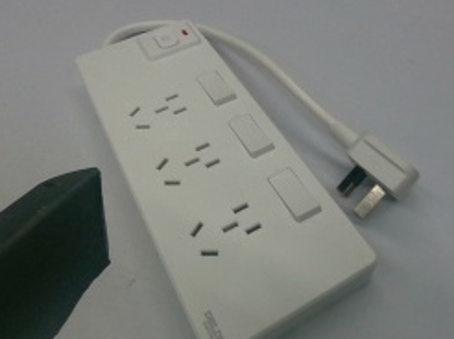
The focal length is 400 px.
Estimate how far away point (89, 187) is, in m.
0.084
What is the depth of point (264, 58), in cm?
25.8
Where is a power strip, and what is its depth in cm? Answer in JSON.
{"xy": [266, 253], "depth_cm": 17.9}
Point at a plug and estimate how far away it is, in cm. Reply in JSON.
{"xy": [381, 164], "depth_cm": 20.3}
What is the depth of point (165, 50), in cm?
26.5
